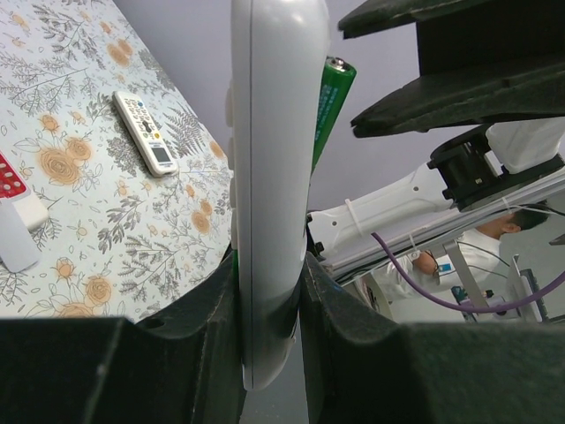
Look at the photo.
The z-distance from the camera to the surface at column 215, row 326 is 2.9 inches.
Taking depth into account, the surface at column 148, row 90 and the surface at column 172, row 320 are 23.5 inches apart.
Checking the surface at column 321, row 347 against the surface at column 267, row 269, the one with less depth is the surface at column 321, row 347.
